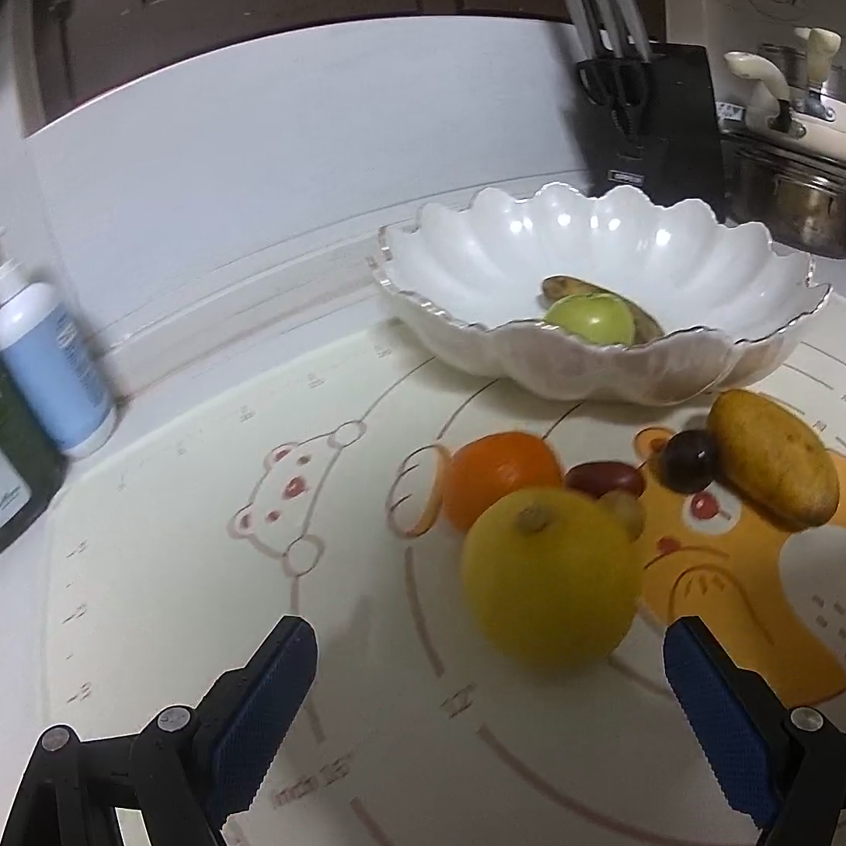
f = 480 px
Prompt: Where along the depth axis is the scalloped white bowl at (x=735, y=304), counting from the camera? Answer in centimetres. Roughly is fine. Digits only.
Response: 29

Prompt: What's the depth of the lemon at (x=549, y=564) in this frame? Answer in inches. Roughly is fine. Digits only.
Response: 5

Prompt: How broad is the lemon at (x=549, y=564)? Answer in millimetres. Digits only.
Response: 49

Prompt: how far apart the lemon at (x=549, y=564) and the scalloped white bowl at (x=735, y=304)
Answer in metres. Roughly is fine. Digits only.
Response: 0.28

